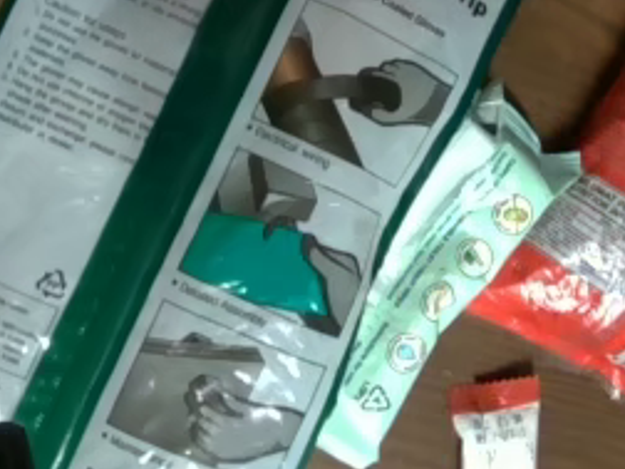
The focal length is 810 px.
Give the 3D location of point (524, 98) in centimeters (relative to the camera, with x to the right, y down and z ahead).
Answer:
(7.5, -4.8, 27.8)

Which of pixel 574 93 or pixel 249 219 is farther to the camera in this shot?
pixel 574 93

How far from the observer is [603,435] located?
30.6 centimetres

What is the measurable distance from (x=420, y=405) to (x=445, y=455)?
0.02m

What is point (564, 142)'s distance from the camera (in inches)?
11.20

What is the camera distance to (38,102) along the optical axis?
0.762 ft

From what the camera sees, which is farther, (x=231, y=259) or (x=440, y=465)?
(x=440, y=465)

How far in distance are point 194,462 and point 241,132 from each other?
95 mm

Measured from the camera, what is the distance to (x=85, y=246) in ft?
0.77

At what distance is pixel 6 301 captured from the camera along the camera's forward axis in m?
0.23

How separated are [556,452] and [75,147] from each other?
20.4 cm

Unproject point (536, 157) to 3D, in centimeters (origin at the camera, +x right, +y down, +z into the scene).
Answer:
(7.4, -2.5, 25.9)

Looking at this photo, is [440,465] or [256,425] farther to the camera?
[440,465]

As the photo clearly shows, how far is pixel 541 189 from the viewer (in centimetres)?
25.3

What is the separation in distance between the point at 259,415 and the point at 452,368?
83mm

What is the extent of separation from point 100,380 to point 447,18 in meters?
0.14

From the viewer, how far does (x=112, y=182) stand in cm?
23.3

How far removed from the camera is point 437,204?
9.76 inches

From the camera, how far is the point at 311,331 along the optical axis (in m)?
0.23

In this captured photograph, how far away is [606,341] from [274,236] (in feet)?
0.41

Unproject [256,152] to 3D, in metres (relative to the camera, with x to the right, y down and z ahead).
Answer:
(-0.015, -0.023, 0.230)
